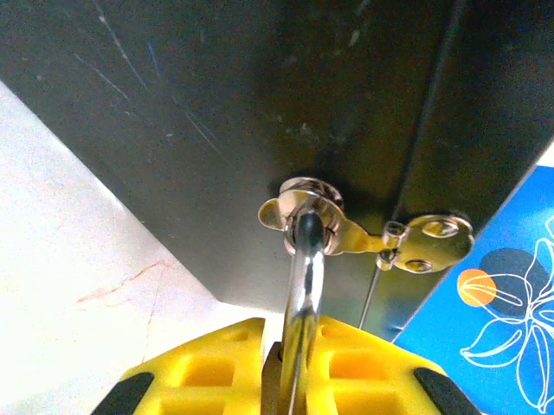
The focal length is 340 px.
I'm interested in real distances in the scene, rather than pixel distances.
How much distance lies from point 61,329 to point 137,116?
0.184 feet

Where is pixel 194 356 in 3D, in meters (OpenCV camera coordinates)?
(-0.017, 0.031, 0.071)

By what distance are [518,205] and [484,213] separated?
63.6 cm

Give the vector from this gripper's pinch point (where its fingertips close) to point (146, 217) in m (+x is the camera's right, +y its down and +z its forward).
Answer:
(-0.040, -0.032, 0.006)

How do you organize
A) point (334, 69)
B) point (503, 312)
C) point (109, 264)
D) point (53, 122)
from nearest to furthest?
point (334, 69), point (53, 122), point (109, 264), point (503, 312)

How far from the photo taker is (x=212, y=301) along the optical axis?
0.542ft

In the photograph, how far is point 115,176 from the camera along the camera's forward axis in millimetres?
82

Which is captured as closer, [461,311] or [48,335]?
[48,335]

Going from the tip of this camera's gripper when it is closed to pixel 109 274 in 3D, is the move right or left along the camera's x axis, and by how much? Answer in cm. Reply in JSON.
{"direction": "left", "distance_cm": 4.8}

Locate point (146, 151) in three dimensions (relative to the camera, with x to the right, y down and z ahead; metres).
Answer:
(-0.028, -0.012, 0.071)

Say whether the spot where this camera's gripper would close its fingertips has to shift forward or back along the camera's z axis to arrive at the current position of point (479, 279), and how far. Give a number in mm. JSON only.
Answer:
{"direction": "forward", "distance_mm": 471}

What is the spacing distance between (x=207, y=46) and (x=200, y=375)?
64 millimetres

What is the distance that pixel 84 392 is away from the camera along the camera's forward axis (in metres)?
0.092

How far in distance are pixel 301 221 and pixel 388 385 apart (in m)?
0.033

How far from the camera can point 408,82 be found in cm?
4.5

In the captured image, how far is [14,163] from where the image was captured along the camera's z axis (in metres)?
0.064

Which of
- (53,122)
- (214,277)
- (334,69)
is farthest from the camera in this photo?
(214,277)

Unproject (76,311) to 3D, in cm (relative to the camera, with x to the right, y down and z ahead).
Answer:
(-5.0, 2.6, 8.5)

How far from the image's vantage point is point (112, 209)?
9.0 cm

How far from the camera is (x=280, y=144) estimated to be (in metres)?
0.061

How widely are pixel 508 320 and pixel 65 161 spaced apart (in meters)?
0.659

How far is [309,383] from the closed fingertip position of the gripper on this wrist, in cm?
3.2

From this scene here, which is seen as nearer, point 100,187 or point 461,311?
point 100,187

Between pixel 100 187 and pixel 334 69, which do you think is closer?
pixel 334 69

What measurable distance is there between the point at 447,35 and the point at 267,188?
0.043 metres

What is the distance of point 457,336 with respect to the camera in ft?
1.816

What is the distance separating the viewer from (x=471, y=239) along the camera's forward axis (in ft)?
0.214
